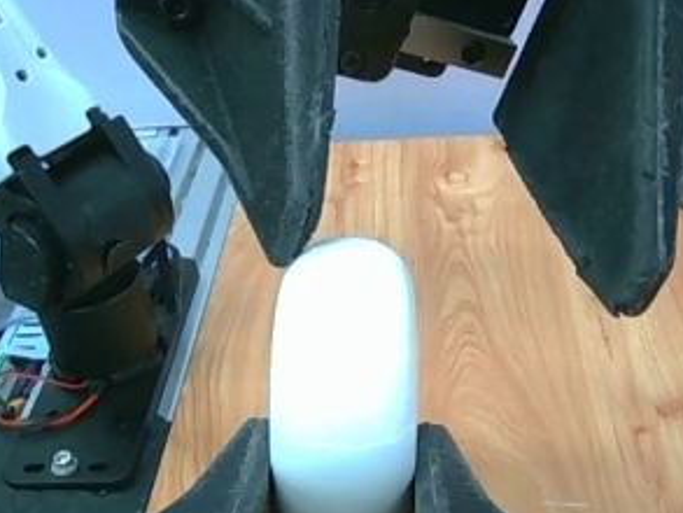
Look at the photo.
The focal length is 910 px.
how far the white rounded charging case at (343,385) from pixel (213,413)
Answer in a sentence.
The white rounded charging case at (343,385) and pixel (213,413) are 41.2 cm apart.
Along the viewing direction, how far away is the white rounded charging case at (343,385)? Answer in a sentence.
Seen from the camera, the white rounded charging case at (343,385) lies at a depth of 11.5 cm.
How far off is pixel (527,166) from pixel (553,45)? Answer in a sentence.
Pixel (553,45) and pixel (527,166) sit about 2.5 cm from each other.
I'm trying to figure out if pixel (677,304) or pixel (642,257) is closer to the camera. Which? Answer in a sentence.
In this photo, of pixel (677,304) and pixel (642,257), the one closer to the camera is pixel (642,257).
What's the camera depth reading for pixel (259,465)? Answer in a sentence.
The z-distance from the camera to pixel (259,465) is 12.2 cm.
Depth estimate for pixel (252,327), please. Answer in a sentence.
Pixel (252,327) has a depth from the camera of 57.5 cm.
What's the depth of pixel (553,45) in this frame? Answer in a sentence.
Measured from the camera, pixel (553,45) is 18.7 cm away.
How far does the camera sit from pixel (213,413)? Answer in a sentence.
The camera depth at pixel (213,413) is 51.4 cm.
